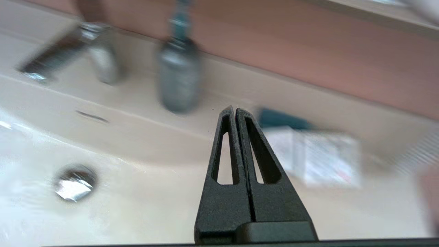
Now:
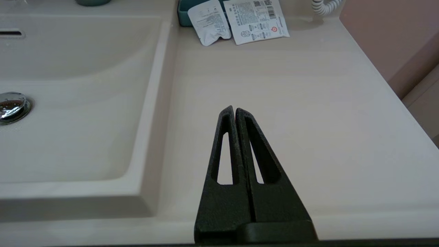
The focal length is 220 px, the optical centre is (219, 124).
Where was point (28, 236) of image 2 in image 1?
out of view
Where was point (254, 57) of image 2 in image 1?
[318, 214]
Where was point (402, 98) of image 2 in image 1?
out of view
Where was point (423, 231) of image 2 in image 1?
out of view
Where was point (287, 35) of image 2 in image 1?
[358, 189]
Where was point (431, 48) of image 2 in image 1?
out of view
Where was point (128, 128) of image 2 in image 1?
out of view
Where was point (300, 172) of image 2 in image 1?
out of view
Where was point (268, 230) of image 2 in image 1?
on the gripper
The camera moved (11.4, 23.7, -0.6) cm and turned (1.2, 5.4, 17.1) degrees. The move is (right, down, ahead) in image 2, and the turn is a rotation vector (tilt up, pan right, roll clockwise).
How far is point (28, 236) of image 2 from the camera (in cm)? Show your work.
Same point in image 1: out of view, so can't triangulate
Depth ≈ 22.8 cm
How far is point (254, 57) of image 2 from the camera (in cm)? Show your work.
Same point in image 1: (318, 214)
Lens distortion: small
Corrected for the turn = (318, 214) rotated by (-1.2, -5.4, -17.1) degrees = (316, 186)
Shift in y = 186 - 57 = 129 px
Pixels from centre = 186 - 124 = 62 px
Depth = (focal length × move down - pixels from centre × move ahead) / shift = (220 × 23.7 - 62 × (-0.6)) / 129 = (5214 - (-37.2)) / 129 = 5251.2 / 129 = 40.7 cm
